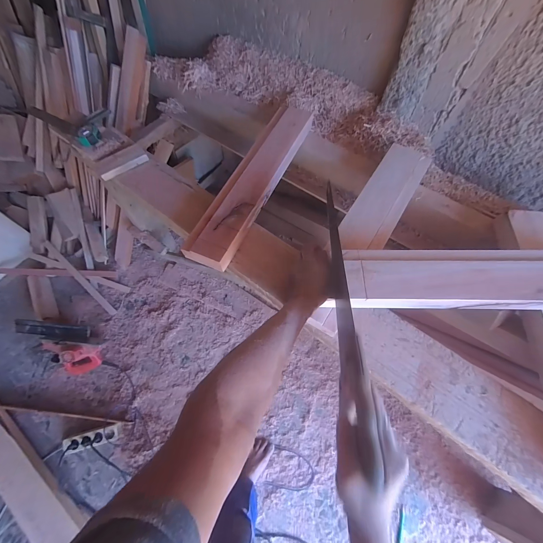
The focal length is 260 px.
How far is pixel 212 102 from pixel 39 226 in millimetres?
1177

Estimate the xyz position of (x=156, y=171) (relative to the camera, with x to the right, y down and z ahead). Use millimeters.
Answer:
(-354, -307, 806)

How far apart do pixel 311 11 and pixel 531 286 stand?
0.92m

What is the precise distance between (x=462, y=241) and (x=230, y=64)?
3.278 ft

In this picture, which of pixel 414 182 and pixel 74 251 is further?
pixel 74 251

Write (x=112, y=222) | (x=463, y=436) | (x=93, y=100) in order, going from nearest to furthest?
(x=463, y=436) → (x=93, y=100) → (x=112, y=222)

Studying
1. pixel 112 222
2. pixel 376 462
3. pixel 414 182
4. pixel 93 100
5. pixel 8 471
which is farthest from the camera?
pixel 112 222

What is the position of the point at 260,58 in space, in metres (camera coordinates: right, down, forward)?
(-0.040, -0.774, 0.952)

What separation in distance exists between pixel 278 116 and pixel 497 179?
681mm

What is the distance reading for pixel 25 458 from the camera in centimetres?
98.7

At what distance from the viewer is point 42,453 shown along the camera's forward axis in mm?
1004

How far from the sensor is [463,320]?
2.182 ft

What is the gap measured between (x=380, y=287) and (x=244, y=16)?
1.05m

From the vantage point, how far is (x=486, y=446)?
460 mm

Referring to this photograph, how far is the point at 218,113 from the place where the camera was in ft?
3.10

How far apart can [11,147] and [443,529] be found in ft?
8.31

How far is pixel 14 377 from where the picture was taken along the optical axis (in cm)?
115.3

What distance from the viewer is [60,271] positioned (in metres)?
1.33

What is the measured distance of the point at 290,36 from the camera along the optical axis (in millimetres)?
868

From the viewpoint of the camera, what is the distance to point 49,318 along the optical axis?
1.24 m

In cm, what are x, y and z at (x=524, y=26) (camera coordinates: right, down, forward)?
(52.3, -50.5, 54.0)

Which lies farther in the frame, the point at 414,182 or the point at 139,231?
the point at 139,231

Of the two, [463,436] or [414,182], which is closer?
[463,436]
